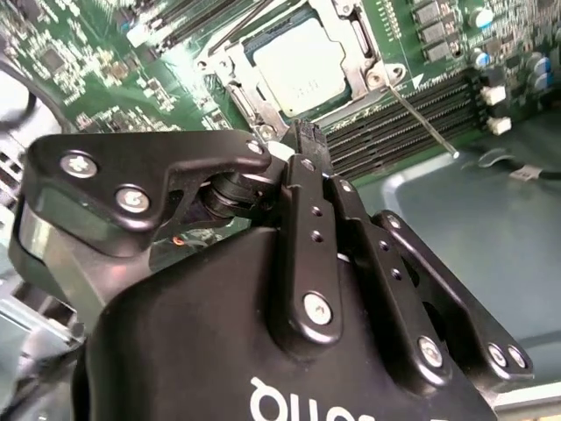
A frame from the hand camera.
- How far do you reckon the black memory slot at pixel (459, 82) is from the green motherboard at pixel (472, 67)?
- approx. 9 millimeters
